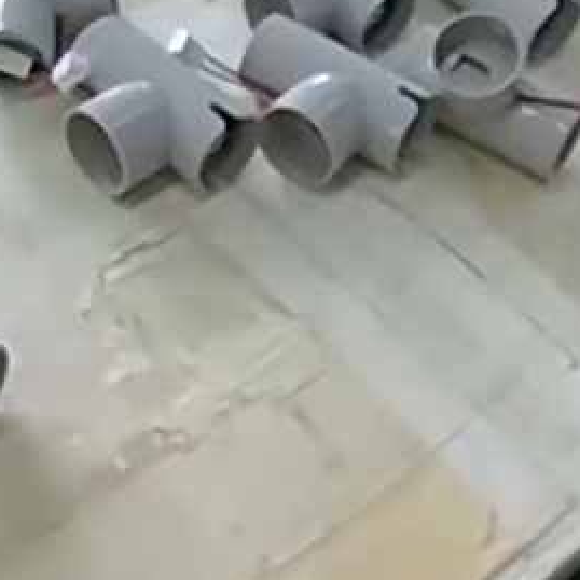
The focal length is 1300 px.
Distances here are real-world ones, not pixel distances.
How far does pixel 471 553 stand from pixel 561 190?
0.168 meters

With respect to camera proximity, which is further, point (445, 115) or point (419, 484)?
point (445, 115)

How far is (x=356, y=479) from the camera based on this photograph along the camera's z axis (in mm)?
423

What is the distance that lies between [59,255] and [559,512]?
7.71 inches

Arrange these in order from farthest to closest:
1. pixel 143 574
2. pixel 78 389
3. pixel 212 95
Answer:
pixel 212 95 > pixel 78 389 > pixel 143 574

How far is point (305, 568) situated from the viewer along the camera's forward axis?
0.402 metres

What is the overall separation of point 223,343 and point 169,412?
0.034 m

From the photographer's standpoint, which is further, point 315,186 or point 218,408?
point 315,186

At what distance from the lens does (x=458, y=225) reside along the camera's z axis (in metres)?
0.500

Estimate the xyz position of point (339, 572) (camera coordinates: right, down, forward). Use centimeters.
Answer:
(1.5, 8.7, 40.3)

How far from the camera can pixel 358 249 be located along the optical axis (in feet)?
1.596

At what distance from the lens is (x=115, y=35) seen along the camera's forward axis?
0.500m

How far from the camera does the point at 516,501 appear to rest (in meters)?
0.423

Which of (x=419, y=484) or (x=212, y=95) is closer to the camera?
(x=419, y=484)

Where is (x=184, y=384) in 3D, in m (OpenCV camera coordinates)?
(-0.035, 0.032, 0.439)

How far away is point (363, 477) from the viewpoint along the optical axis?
16.68 inches

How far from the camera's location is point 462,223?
501 mm

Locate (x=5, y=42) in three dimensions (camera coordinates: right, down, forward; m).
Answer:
(-0.109, -0.095, 0.502)

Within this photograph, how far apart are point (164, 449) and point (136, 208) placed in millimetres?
106

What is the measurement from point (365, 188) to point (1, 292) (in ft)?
0.472

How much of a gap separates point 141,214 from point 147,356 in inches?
2.55

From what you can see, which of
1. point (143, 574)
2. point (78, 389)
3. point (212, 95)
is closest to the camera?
point (143, 574)

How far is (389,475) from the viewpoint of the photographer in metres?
0.425
